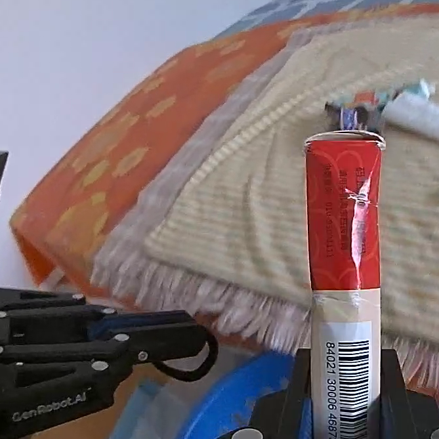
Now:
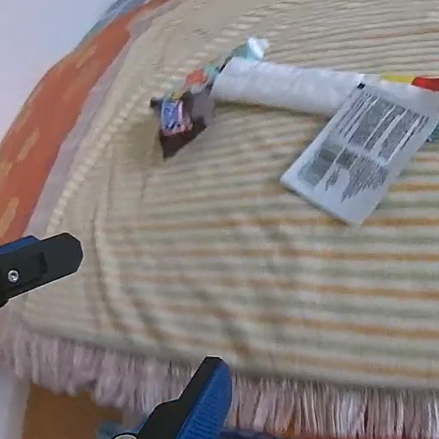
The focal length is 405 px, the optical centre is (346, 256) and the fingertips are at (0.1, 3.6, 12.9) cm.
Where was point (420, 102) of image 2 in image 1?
out of view
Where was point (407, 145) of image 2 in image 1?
out of view
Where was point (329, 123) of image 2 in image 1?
out of view
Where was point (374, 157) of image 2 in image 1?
out of view
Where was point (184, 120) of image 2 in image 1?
[359, 128]
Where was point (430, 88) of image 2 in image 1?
out of view
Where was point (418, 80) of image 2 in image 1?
out of view
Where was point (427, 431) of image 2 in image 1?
out of view
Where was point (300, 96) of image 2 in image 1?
out of view
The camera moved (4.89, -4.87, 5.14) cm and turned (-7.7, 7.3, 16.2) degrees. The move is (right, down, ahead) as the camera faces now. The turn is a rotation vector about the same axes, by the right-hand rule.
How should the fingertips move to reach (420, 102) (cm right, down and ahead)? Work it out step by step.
In image 1: out of view, so can't triangulate
Estimated depth: about 21.2 cm
Right of the camera: about 4.2 cm
Down from the camera: about -8.6 cm
From the fingertips = (right, down, depth) - fingertips = (4.2, -8.6, 21.2) - (0.1, 3.6, 12.9) = (4.1, -12.2, 8.3) cm
Between the fingers? no
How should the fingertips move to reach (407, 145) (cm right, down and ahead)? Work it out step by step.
In image 1: out of view, so can't triangulate
Estimated depth: about 20.7 cm
Right of the camera: about 3.3 cm
Down from the camera: about -5.9 cm
From the fingertips = (right, down, depth) - fingertips = (3.3, -5.9, 20.7) - (0.1, 3.6, 12.9) = (3.2, -9.5, 7.8) cm
Between the fingers? no
